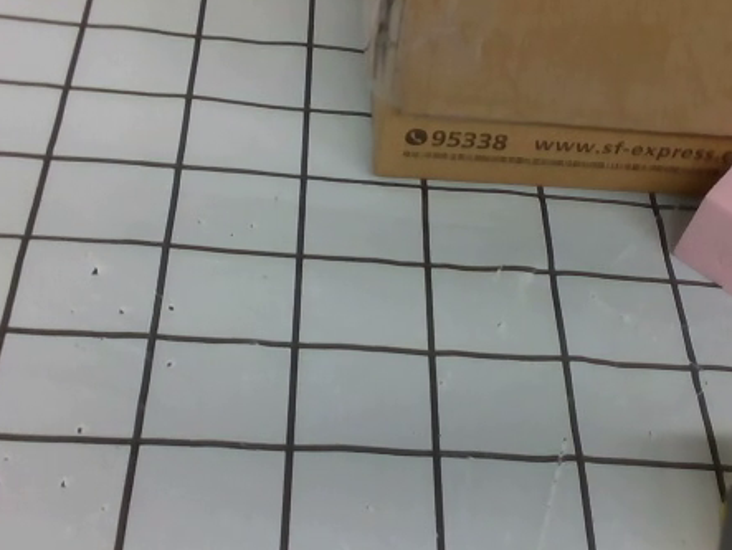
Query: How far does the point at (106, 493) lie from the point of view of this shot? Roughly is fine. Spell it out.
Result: Thirty-one centimetres
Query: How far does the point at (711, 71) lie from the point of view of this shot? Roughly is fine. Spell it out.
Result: Thirty-five centimetres
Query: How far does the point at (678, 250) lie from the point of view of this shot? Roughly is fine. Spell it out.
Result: Thirty-nine centimetres
